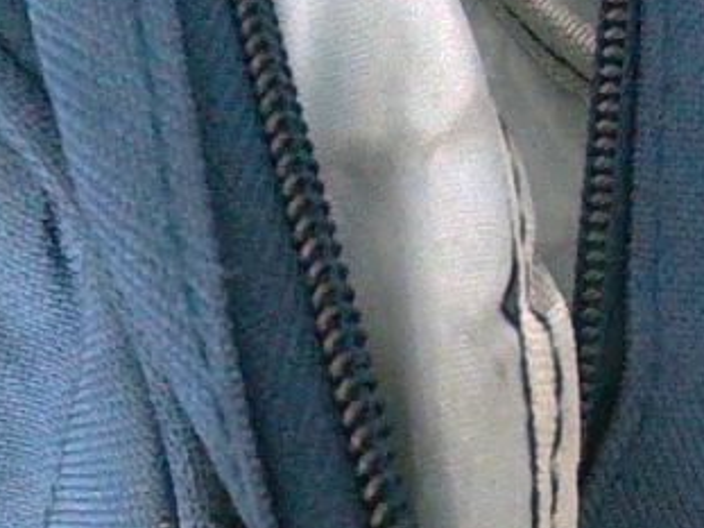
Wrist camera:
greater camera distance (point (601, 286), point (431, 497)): point (601, 286)
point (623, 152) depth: 0.10 m
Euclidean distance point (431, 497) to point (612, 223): 0.04 m
